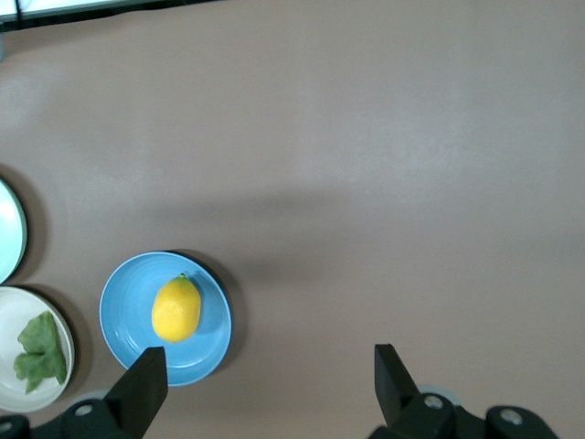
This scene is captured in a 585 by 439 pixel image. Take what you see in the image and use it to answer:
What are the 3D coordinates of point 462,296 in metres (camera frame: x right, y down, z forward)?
(0.219, 0.099, 0.461)

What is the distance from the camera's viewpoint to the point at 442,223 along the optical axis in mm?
454

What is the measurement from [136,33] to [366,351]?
540 millimetres

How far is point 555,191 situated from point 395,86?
23.5cm

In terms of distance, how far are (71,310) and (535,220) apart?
2.214 feet

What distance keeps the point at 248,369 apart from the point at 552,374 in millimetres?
410

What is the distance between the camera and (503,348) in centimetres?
46.2

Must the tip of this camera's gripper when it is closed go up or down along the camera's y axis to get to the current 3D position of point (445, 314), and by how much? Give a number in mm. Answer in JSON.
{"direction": "down", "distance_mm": 64}

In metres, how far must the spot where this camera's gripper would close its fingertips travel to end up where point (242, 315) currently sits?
0.360

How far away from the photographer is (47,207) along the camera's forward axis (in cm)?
53.4

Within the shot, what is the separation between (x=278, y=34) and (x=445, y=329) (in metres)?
0.446

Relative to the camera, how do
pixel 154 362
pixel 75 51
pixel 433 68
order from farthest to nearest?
pixel 75 51 → pixel 433 68 → pixel 154 362

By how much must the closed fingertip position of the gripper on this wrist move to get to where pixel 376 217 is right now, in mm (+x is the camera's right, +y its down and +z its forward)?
(118, -65, 301)

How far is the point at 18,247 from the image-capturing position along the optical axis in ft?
1.738

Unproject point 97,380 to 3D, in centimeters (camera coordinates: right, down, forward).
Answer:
(-31.5, 25.4, 56.0)

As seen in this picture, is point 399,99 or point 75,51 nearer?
point 399,99

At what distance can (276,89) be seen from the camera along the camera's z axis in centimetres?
46.3

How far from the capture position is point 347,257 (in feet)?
1.565

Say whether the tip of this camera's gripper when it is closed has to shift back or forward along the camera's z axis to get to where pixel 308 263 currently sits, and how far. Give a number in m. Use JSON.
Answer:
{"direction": "forward", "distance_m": 0.322}

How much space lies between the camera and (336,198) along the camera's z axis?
18.48 inches

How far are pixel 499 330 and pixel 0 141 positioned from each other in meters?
0.765

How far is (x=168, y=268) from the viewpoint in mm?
508

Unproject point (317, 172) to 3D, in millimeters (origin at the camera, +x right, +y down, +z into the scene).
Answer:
(30, -64, 469)

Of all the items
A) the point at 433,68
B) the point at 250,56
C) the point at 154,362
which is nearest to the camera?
the point at 154,362

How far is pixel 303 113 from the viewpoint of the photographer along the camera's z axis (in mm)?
462

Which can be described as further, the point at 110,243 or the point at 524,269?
the point at 110,243
